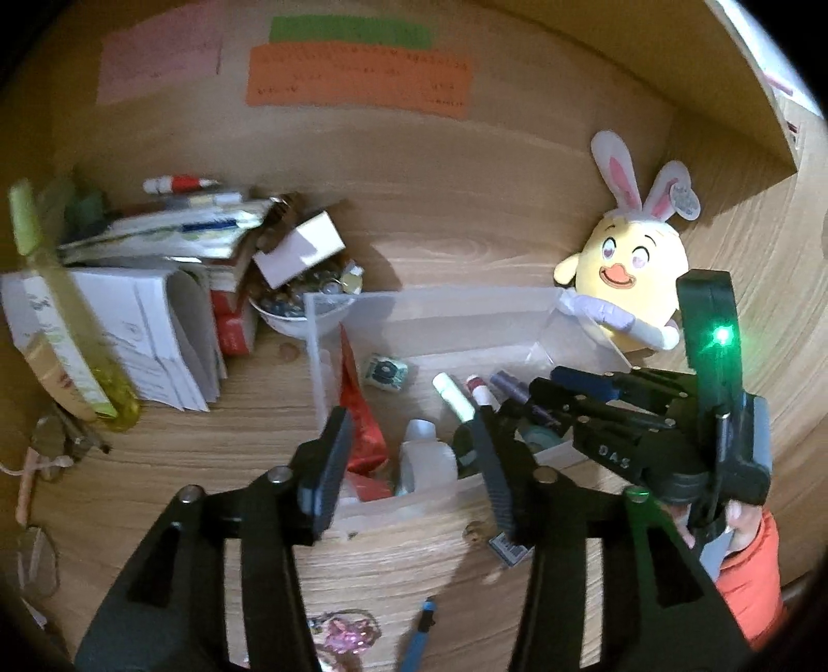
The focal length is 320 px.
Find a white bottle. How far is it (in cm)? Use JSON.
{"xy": [426, 457], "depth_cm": 17.4}
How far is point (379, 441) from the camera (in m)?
0.17
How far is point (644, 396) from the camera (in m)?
0.17
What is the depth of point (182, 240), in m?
0.16
